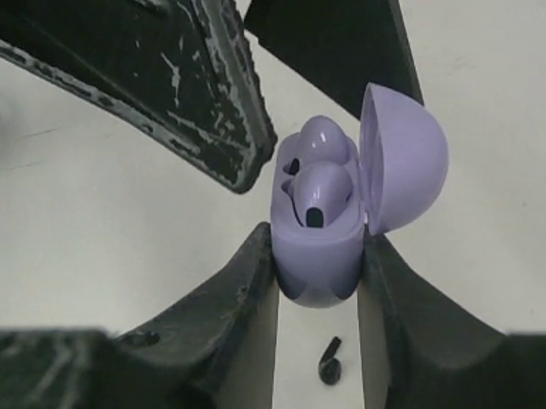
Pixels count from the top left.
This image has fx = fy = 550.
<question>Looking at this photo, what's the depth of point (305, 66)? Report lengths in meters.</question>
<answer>0.187</answer>
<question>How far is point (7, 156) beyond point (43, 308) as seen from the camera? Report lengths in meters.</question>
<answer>0.109</answer>
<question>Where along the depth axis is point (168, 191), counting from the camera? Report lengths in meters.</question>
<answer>0.452</answer>
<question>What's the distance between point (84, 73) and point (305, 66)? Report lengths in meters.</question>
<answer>0.089</answer>
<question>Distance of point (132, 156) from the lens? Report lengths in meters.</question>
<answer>0.483</answer>
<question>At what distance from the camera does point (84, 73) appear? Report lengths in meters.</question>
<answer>0.116</answer>
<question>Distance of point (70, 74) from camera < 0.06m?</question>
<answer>no</answer>
